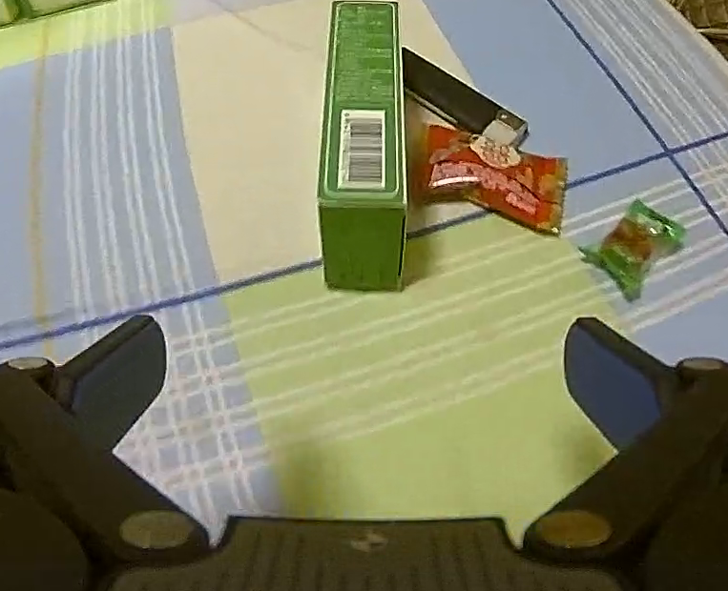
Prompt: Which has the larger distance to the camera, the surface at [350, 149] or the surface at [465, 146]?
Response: The surface at [465, 146].

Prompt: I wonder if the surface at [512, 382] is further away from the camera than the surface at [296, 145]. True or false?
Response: False.

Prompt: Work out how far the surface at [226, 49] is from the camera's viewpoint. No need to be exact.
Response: 36 centimeters.

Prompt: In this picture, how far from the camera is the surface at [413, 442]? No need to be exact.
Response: 25 centimeters.

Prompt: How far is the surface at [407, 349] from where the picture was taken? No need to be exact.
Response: 27 centimeters.

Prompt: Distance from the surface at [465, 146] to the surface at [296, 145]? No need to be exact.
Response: 8 centimeters.

